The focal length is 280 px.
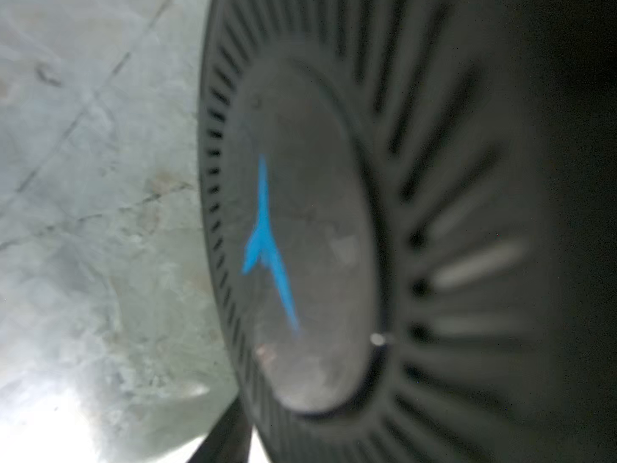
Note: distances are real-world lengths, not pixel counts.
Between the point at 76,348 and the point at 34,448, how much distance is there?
1.01 inches

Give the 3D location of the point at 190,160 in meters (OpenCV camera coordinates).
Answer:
(-0.031, -0.018, 0.079)

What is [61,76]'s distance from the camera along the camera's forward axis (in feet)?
0.22

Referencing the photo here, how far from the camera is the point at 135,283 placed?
78mm

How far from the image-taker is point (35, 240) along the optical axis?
6.9 cm

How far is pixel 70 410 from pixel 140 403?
0.01m

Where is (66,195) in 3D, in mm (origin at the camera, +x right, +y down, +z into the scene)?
(-56, -8, 70)

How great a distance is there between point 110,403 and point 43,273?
0.04 m

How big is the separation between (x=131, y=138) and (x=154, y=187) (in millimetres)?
12

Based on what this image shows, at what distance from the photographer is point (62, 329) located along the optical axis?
0.07 meters

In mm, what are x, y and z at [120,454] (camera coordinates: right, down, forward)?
(-53, 59, 83)

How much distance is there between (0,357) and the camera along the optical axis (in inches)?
2.74

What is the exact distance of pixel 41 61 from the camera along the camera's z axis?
6.5 centimetres

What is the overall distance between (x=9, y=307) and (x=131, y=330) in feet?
0.08

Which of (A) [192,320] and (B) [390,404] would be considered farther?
(A) [192,320]

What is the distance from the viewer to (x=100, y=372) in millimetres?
78

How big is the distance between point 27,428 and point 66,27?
0.290ft

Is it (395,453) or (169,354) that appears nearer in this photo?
(395,453)

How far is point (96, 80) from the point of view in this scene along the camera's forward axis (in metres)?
0.07

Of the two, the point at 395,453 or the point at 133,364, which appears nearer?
the point at 395,453

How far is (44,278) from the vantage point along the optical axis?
2.79 inches
